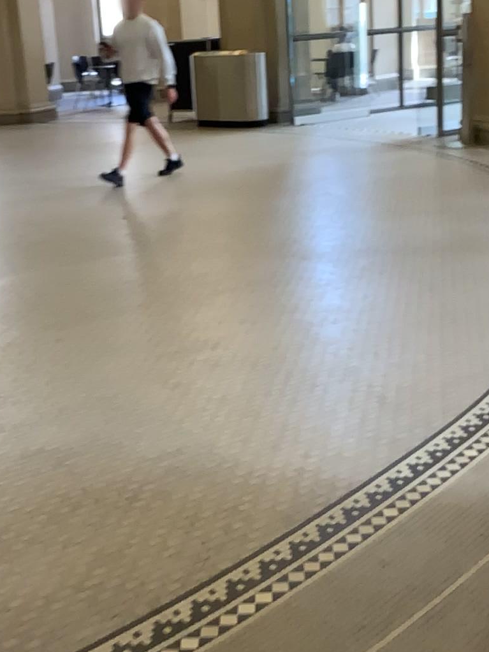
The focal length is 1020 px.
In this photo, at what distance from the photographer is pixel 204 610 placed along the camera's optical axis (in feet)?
8.60

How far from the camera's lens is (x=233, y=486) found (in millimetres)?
3298

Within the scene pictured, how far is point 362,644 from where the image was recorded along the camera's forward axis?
8.06 ft

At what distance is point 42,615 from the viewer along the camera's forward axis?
264 cm

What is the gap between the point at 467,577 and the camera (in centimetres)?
271

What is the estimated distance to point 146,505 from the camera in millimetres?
3193

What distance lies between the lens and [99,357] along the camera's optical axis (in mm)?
4574

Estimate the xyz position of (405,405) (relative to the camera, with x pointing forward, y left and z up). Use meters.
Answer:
(3.85, -0.60, -0.29)

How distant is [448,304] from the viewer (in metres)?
4.91

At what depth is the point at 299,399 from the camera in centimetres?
398

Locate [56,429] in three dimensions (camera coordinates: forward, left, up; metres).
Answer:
(3.83, 0.70, -0.38)
